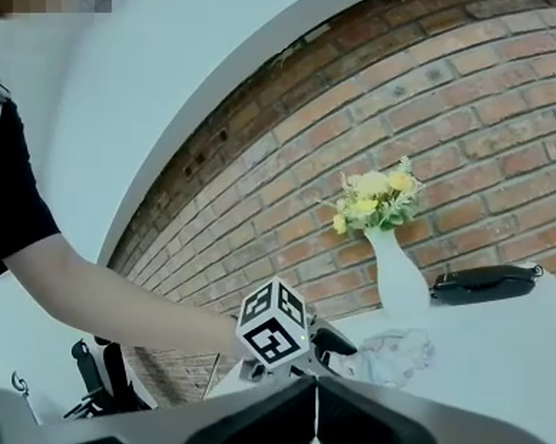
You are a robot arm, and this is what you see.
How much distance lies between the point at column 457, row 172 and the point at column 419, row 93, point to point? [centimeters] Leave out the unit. 18.1
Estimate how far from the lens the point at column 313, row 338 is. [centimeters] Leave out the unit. 27.9
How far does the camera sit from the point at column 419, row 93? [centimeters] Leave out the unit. 36.6
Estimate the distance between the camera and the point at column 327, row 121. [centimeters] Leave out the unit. 47.8
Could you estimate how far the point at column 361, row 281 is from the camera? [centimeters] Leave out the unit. 48.1
